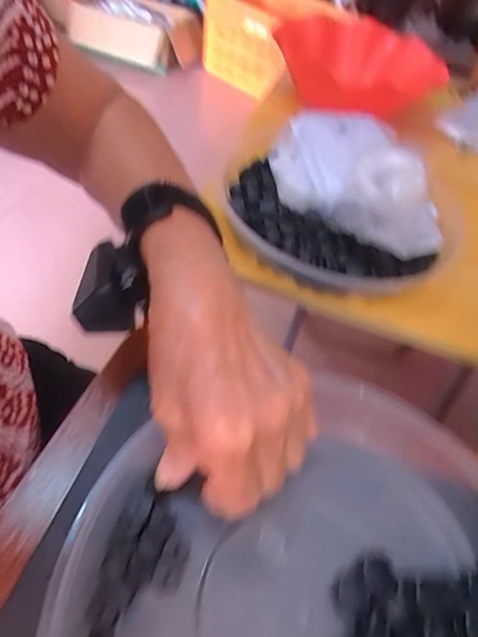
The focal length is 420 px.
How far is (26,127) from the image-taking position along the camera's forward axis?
30.5 centimetres

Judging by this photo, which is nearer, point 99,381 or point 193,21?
point 99,381

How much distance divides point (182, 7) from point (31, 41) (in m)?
1.772

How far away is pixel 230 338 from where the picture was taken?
0.193 metres

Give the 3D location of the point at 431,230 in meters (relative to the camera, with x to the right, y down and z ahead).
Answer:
(0.153, -0.070, 0.337)

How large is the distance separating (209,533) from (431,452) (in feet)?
0.449

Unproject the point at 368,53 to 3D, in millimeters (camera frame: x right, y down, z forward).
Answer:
(189, -388, 618)

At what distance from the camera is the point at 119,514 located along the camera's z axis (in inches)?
8.44

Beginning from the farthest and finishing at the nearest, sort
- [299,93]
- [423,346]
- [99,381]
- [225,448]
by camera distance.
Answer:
[299,93], [423,346], [99,381], [225,448]

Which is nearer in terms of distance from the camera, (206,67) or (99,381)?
(99,381)

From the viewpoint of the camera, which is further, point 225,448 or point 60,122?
point 60,122

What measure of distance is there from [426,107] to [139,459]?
0.612 m

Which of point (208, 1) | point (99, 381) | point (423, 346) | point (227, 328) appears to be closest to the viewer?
point (227, 328)

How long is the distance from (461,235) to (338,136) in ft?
0.488

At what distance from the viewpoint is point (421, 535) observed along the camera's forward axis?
0.243 m

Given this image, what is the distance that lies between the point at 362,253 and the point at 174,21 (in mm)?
1724

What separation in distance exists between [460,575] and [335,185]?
0.950ft

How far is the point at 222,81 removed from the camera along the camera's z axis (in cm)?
165.5

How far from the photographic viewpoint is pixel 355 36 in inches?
26.10

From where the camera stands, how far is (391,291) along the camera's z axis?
0.345 m

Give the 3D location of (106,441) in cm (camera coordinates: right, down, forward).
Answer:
(-8.1, 7.6, 26.0)

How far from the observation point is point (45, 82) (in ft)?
0.799

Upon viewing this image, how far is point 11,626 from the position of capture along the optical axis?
0.202 meters
